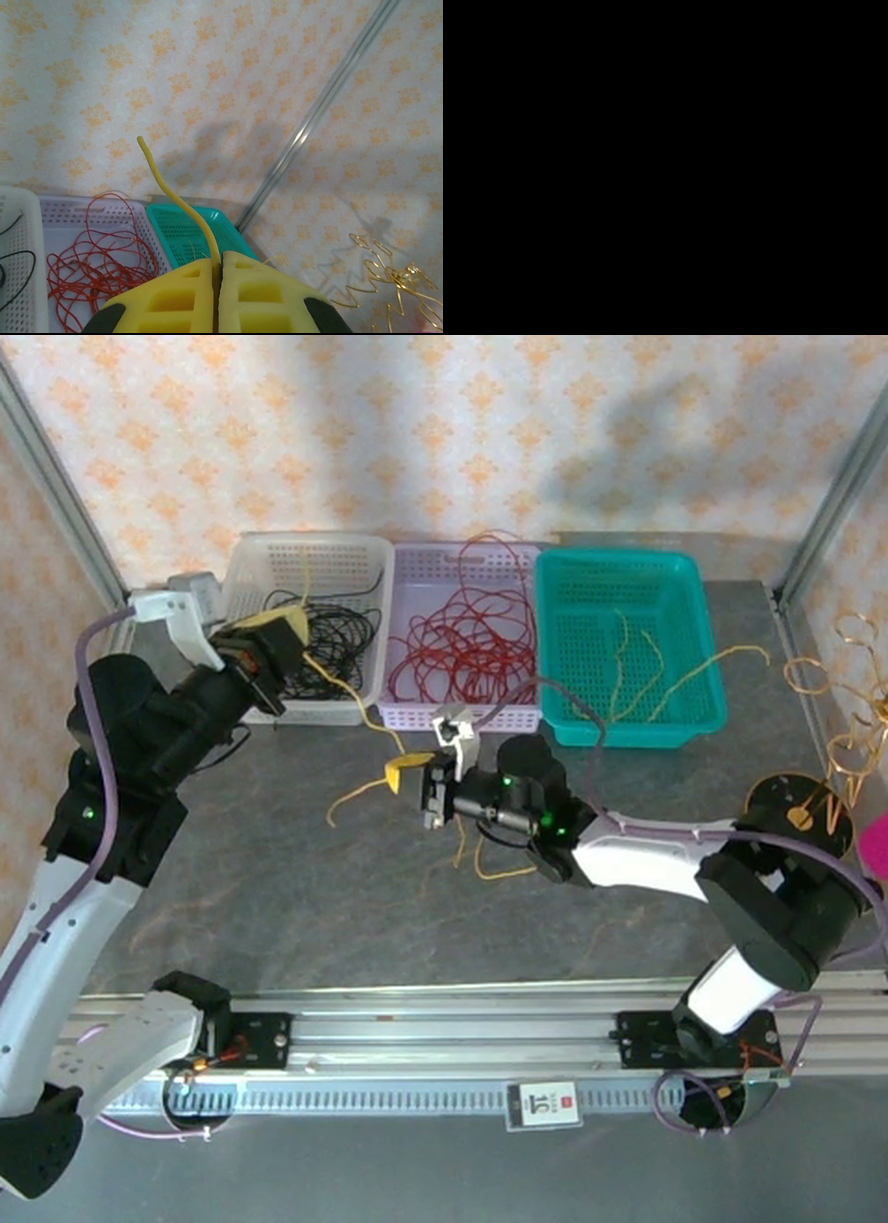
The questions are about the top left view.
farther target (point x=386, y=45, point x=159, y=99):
point x=386, y=45
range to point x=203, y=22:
542mm
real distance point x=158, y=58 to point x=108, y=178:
298mm
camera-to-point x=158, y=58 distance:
539mm
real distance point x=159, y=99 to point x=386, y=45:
664mm
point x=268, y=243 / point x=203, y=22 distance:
744mm
